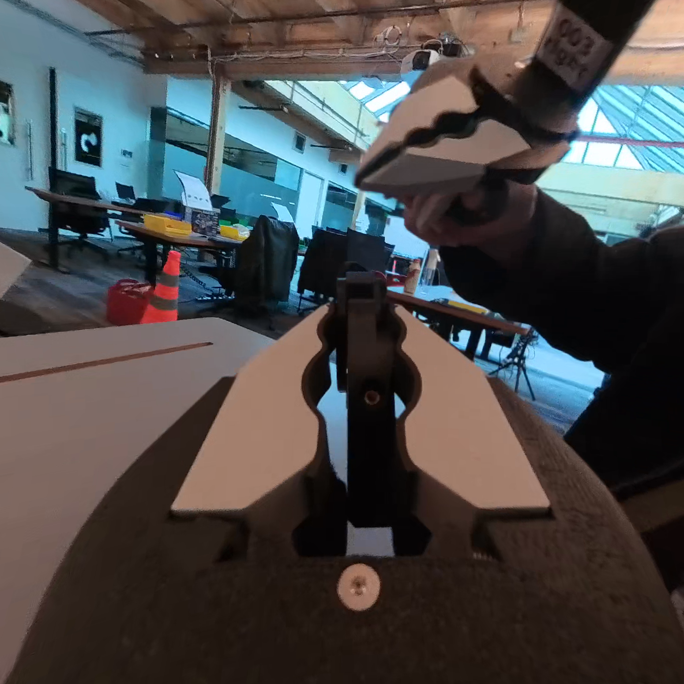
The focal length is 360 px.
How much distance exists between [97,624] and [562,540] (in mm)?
71

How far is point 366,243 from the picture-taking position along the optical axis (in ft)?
7.819

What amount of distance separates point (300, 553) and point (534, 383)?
11.887 feet

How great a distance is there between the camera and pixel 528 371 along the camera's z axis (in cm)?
373.0

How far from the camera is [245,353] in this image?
80.0 centimetres

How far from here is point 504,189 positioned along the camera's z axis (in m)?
0.207

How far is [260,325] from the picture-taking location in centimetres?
346.4

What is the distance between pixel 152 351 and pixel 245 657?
760 mm

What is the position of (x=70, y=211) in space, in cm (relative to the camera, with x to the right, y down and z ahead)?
(-293.3, -143.9, 408.9)

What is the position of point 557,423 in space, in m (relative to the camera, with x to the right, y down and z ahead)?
(1.606, 0.598, 2.538)

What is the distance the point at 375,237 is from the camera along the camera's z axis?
8.077ft

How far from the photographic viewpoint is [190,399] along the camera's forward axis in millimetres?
572

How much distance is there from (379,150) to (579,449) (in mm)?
360

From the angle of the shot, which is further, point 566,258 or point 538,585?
point 566,258

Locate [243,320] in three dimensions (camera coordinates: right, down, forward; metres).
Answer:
(-0.930, -0.221, 3.503)

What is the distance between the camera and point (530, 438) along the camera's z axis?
74mm

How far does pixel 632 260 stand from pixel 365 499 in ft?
1.246

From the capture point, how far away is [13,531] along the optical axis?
12.43 inches
